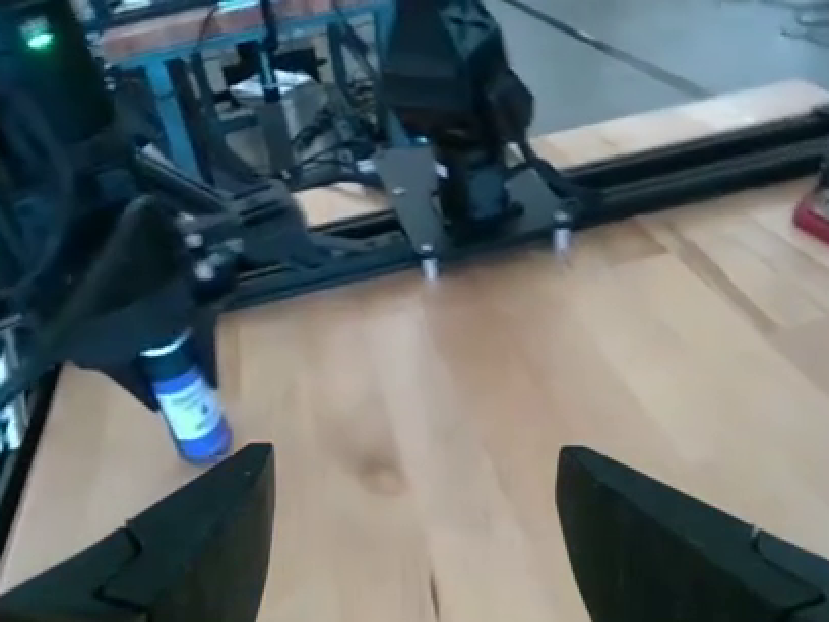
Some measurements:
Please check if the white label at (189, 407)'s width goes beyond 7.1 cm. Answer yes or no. No
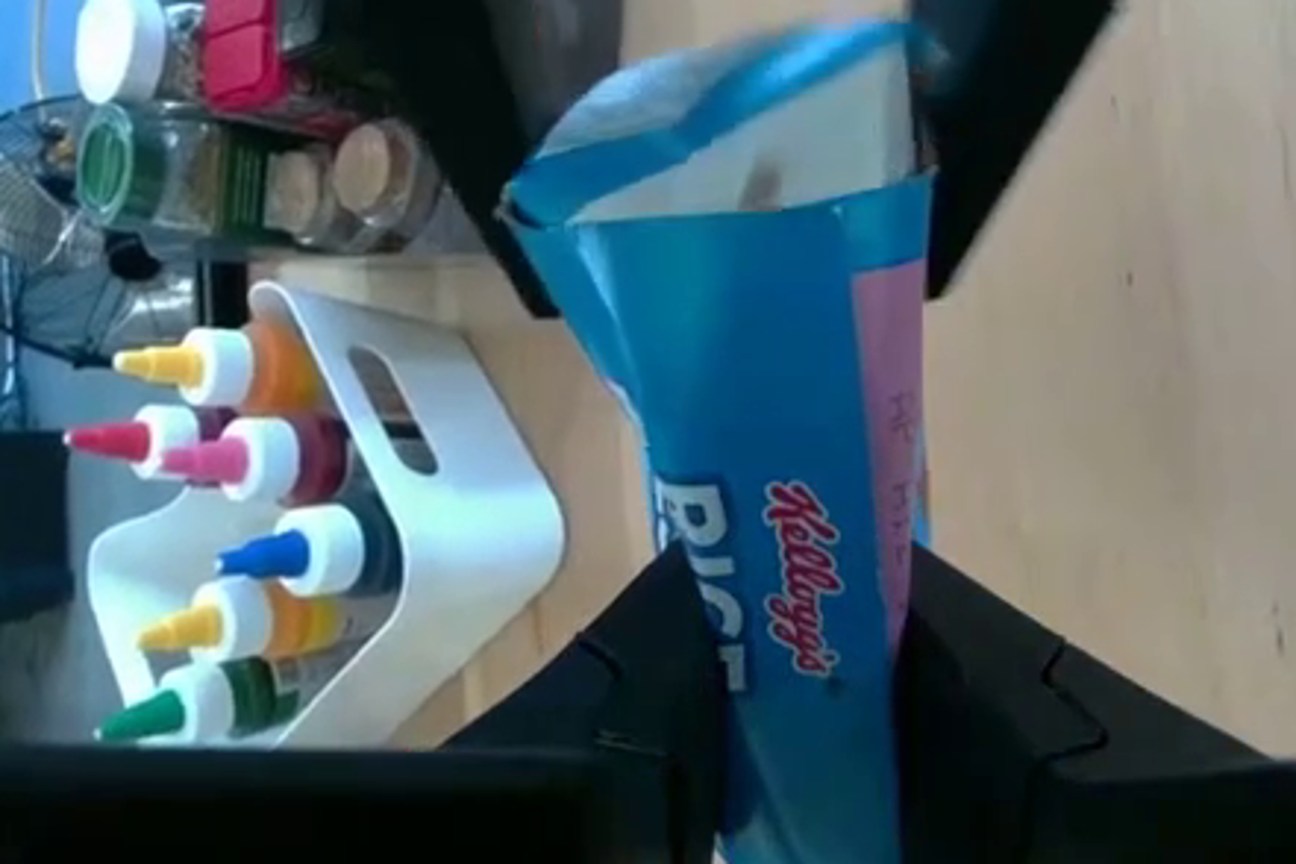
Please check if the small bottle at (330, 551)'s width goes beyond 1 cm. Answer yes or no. Yes
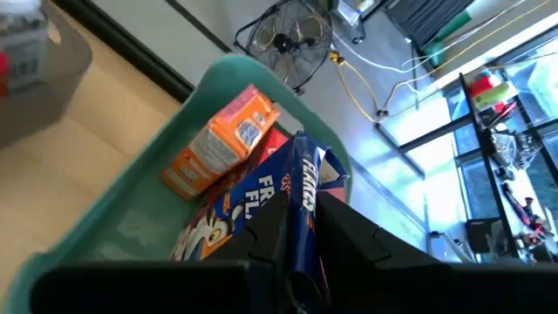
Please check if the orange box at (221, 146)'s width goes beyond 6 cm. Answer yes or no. No
